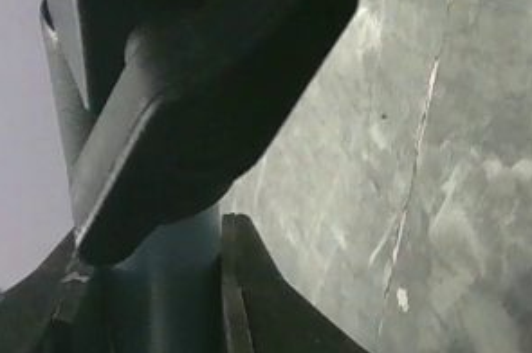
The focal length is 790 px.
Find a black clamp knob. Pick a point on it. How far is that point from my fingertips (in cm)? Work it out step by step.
Where the fingertips would meet: pixel (164, 221), depth: about 14.9 cm
Black clamp knob: pixel (210, 89), depth: about 7.7 cm
Forward = object depth - fingertip depth = 7.7 - 14.9 = -7.2 cm
Right of the fingertips: about 0.7 cm
Down from the fingertips: about -2.2 cm
Total distance = sqrt(forward^2 + right^2 + down^2) = sqrt((-7.2)^2 + 0.7^2 + (-2.2)^2) = 7.6 cm
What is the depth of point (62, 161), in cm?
78.9
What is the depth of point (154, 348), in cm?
11.7
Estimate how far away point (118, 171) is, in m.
0.087
